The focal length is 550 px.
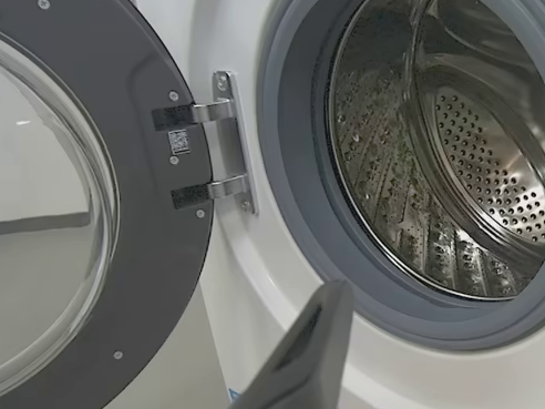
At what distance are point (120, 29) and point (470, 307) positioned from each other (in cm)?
39.2

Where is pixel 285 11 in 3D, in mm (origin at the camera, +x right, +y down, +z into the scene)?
(13, -166, 502)

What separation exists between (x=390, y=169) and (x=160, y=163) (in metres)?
0.371

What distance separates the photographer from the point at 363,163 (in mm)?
785

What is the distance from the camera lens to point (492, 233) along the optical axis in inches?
31.52

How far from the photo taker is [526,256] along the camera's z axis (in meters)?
0.751

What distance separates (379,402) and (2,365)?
1.095ft

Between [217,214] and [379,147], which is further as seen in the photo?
[379,147]

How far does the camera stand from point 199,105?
583mm

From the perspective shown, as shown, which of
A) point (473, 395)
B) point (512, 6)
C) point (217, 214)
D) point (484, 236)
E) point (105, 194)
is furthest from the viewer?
point (484, 236)

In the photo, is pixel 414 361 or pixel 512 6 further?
pixel 414 361

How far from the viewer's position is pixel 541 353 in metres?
0.392

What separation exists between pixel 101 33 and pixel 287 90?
0.155 metres

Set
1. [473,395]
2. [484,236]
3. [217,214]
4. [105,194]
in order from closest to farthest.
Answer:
[473,395]
[105,194]
[217,214]
[484,236]

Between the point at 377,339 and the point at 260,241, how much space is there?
17.6 cm

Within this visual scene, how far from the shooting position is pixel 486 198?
814 mm

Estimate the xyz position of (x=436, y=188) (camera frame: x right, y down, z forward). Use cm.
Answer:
(25.7, -2.8, 85.0)

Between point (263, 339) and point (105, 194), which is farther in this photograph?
point (263, 339)

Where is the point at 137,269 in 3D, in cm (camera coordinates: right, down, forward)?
(-12.2, 6.3, 57.0)

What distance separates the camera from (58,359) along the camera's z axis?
553mm

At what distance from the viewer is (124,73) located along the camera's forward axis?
54.0cm

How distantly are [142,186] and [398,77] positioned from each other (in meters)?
0.442

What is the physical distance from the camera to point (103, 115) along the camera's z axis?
0.536 meters
